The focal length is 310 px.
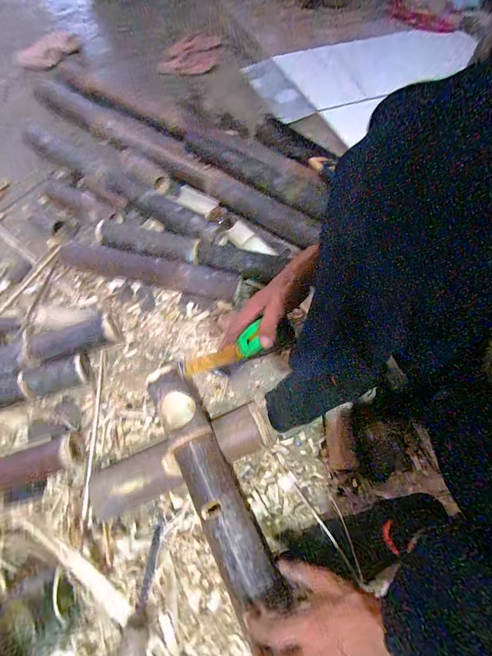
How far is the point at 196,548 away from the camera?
0.502 meters

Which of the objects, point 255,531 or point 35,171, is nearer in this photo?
point 255,531

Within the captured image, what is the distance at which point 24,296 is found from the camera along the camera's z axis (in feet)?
2.366

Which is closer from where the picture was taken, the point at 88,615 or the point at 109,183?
the point at 88,615

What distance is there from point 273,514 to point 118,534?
0.259 metres

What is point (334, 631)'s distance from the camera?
0.354 meters

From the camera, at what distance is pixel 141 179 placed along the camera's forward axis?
824mm

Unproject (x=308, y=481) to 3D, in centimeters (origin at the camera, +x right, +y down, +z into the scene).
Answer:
(11.1, 27.4, 54.8)

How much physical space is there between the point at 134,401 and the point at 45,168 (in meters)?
0.688

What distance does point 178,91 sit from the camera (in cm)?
105.5

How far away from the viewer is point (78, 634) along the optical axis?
440 mm

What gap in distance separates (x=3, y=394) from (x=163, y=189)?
60.6cm

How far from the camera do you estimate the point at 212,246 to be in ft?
2.379

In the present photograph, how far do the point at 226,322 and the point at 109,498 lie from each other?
1.262 ft

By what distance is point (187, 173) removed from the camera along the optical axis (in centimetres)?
83.9

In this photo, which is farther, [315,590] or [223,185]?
[223,185]

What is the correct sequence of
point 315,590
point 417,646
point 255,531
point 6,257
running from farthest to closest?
1. point 6,257
2. point 255,531
3. point 315,590
4. point 417,646

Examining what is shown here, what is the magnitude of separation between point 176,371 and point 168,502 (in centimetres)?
22.4

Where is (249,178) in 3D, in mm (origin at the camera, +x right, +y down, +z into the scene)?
(9, -370, 761)

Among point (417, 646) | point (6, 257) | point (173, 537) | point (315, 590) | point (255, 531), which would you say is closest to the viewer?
point (417, 646)

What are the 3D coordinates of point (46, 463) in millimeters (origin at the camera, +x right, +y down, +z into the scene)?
(-348, 236, 535)

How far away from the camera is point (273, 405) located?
61.7 centimetres

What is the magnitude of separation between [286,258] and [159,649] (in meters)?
0.712
